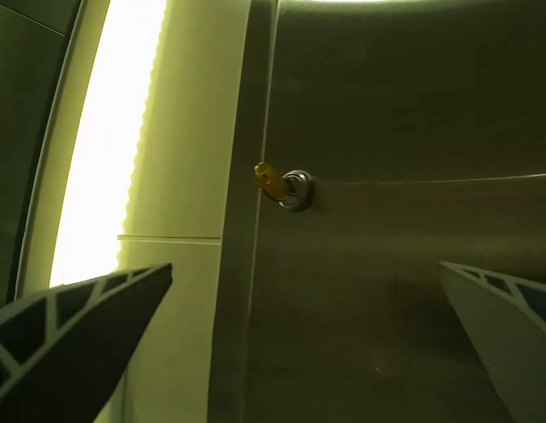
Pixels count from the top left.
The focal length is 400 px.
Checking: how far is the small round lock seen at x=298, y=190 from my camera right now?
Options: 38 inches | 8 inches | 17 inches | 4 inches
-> 8 inches
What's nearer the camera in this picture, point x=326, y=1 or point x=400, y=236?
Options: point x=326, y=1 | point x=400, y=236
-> point x=400, y=236
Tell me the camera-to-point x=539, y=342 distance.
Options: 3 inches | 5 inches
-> 3 inches
